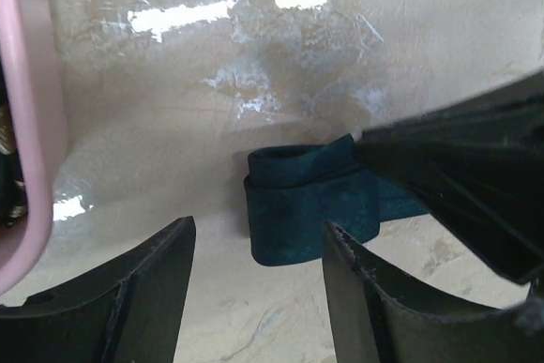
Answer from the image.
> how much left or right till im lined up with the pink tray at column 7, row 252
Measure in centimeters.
6.6 cm left
